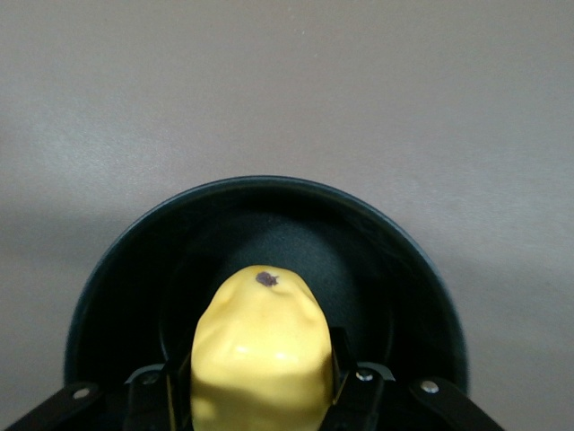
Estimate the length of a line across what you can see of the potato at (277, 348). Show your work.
Physical size ≈ 5.2 cm
Edge pixels: (192, 348), (331, 348)
Size in the image = 331 − 192 = 139 px
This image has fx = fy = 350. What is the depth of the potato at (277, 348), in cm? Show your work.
Distance from the camera = focal length × physical size / size in the image = 350 × 5.2 / 139 = 13.1 cm
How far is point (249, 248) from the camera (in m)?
0.221
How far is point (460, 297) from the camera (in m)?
0.223
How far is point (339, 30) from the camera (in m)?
0.226
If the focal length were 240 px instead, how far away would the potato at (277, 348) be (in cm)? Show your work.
Distance from the camera = focal length × physical size / size in the image = 240 × 5.2 / 139 = 9.0 cm
